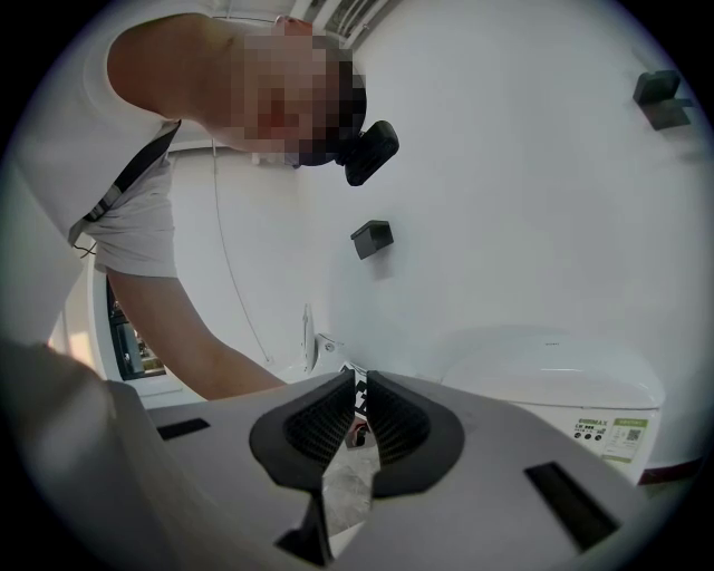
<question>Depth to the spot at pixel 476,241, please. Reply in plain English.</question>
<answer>In this image, the depth of the spot at pixel 476,241 is roughly 17.8 in.</answer>
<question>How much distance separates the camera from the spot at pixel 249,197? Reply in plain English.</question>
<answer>The camera is separated from the spot at pixel 249,197 by 61.4 in.</answer>
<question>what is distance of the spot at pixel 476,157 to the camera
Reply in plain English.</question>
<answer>The camera is separated from the spot at pixel 476,157 by 15.3 in.</answer>
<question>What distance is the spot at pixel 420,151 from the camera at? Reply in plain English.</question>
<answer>In this image, the depth of the spot at pixel 420,151 is roughly 21.4 in.</answer>
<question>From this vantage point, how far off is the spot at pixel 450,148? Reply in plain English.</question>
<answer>Along the camera's viewing axis, the spot at pixel 450,148 is 17.7 in out.</answer>
